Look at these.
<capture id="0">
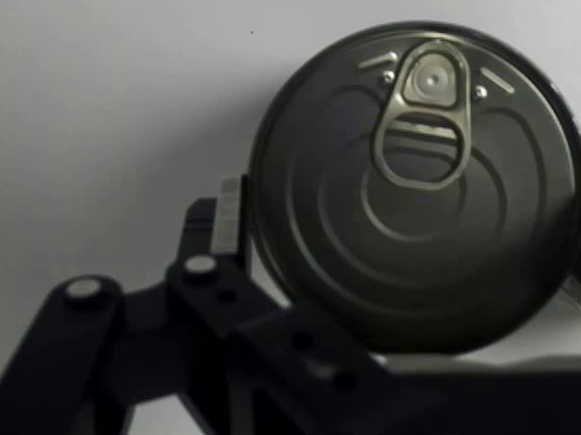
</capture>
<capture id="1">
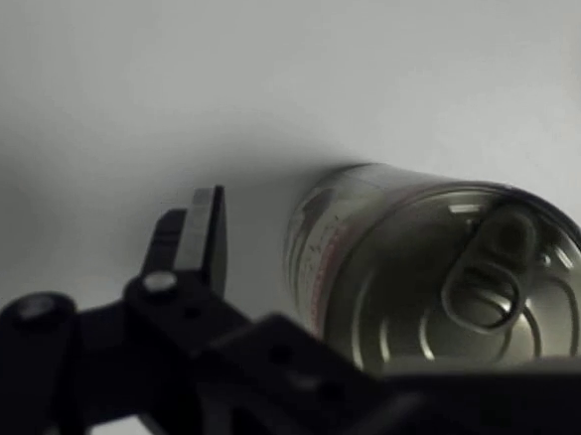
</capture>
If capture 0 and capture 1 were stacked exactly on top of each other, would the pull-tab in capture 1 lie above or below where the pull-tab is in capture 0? Below.
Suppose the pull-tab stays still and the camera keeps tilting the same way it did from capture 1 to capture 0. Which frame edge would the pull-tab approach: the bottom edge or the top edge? The top edge.
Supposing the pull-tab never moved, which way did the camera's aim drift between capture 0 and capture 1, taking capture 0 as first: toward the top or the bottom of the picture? The top.
